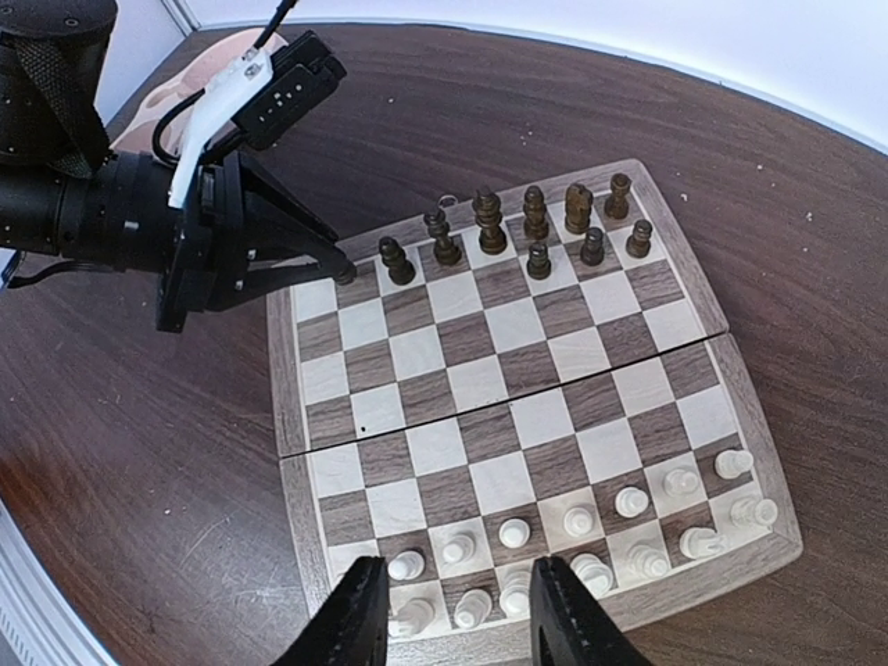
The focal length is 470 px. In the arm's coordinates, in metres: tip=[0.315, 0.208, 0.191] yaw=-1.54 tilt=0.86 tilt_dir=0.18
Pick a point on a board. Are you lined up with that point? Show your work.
Board: at (633, 408)
Where the gripper would land, going straight down: (508, 551)
Offset right in the image ≈ 0.073 m
Offset up in the image ≈ 0.074 m
Image right, in the arm's axes = (cos(yaw), sin(yaw)) = (cos(-1.54), sin(-1.54)) = (0.031, -1.000)
Image up, in the arm's axes = (-sin(yaw), cos(yaw)) = (1.000, 0.031)
Move = offset right × image right + offset up × image up = 0.073 × (0.031, -1.000) + 0.074 × (1.000, 0.031) = (0.076, -0.071) m
New position = tip + move = (0.315, 0.208) + (0.076, -0.071) = (0.391, 0.137) m
Distance to move = √(0.076² + (-0.071)²) = 0.104 m
Lined up (within 0.02 m)? 0.104 ≥ 0.02, so no
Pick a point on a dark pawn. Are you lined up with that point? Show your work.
Dark pawn: at (403, 271)
Where the gripper would land, going straight down: (508, 551)
Offset right in the image ≈ -0.057 m
Offset up in the image ≈ 0.168 m
Image right, in the arm's axes = (cos(yaw), sin(yaw)) = (cos(-1.54), sin(-1.54)) = (0.031, -1.000)
Image up, in the arm's axes = (-sin(yaw), cos(yaw)) = (1.000, 0.031)
Move = offset right × image right + offset up × image up = -0.057 × (0.031, -1.000) + 0.168 × (1.000, 0.031) = (0.166, 0.062) m
New position = tip + move = (0.315, 0.208) + (0.166, 0.062) = (0.481, 0.270) m
Distance to move = √(0.166² + 0.062²) = 0.177 m
Lined up (within 0.02 m)? 0.177 ≥ 0.02, so no
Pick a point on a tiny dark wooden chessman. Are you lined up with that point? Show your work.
Tiny dark wooden chessman: at (618, 201)
Where the gripper would land, going straight down: (508, 551)
Offset right in the image ≈ 0.084 m
Offset up in the image ≈ 0.204 m
Image right, in the arm's axes = (cos(yaw), sin(yaw)) = (cos(-1.54), sin(-1.54)) = (0.031, -1.000)
Image up, in the arm's axes = (-sin(yaw), cos(yaw)) = (1.000, 0.031)
Move = offset right × image right + offset up × image up = 0.084 × (0.031, -1.000) + 0.204 × (1.000, 0.031) = (0.207, -0.078) m
New position = tip + move = (0.315, 0.208) + (0.207, -0.078) = (0.522, 0.130) m
Distance to move = √(0.207² + (-0.078)²) = 0.221 m
Lined up (within 0.02 m)? 0.221 ≥ 0.02, so no
